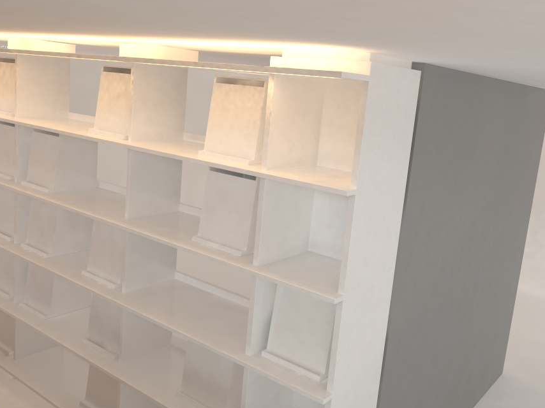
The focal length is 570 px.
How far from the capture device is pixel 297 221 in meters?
2.06

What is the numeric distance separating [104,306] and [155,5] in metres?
1.93

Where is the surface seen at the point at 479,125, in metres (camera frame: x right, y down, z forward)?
(0.89, -0.34, 2.41)

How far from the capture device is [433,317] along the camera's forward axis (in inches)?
94.7

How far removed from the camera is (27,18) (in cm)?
152

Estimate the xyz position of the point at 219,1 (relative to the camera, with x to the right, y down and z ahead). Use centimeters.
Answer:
(-8, -31, 86)

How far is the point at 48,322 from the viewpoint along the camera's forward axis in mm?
2859

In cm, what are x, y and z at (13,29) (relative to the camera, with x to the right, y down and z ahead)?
(-96, -65, 210)

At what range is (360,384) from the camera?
1.95m

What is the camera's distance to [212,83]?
22.7 feet

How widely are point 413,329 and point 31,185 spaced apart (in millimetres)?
1939

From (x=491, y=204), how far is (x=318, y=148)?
3.78 ft

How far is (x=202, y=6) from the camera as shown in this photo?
94cm

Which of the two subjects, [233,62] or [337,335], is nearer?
[337,335]

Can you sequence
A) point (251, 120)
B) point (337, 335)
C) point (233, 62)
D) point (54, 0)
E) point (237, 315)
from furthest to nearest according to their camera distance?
point (233, 62)
point (237, 315)
point (251, 120)
point (337, 335)
point (54, 0)

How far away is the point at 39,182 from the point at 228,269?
8.66 ft

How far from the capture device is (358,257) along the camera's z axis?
175 centimetres

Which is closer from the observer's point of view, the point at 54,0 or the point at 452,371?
the point at 54,0

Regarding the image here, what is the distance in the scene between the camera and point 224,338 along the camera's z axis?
2.10 metres

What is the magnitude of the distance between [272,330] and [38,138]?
163 centimetres

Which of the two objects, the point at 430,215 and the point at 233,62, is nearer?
the point at 430,215

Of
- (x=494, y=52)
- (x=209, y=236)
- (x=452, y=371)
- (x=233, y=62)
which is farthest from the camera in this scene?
(x=233, y=62)

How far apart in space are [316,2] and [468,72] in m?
1.59
